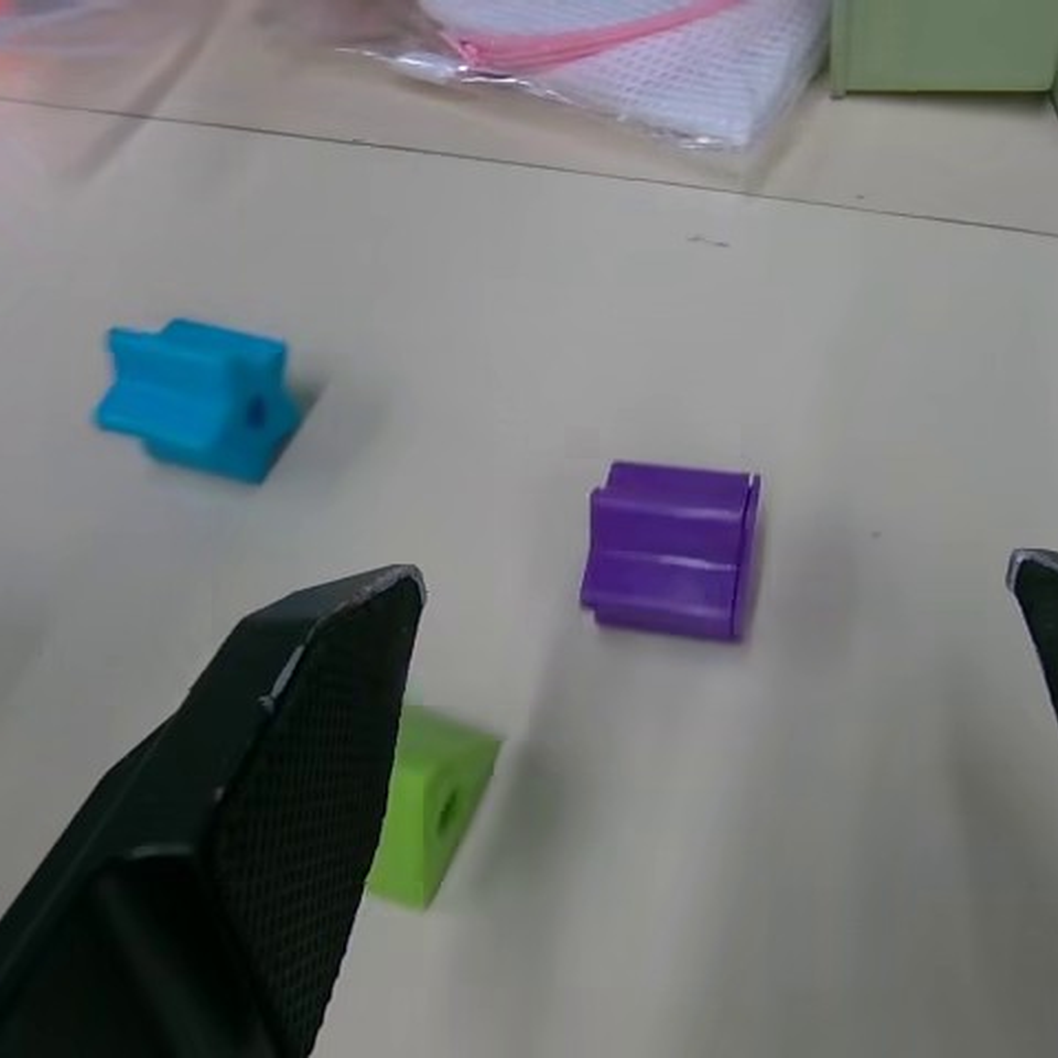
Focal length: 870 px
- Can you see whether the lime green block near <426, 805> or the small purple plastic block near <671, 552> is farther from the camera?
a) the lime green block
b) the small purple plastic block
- b) the small purple plastic block
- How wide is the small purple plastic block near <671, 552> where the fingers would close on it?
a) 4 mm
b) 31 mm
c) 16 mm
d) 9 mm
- b) 31 mm
